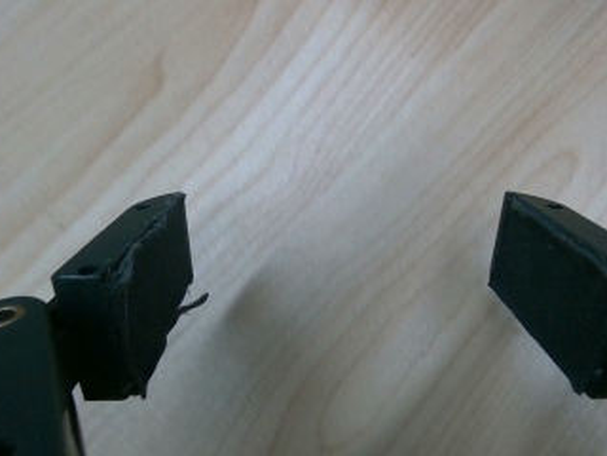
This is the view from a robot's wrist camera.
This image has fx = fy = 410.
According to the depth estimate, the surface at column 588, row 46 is 12.7cm from the camera.
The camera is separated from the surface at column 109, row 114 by 14.5cm.
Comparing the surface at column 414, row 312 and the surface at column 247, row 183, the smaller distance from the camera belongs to the surface at column 414, row 312.
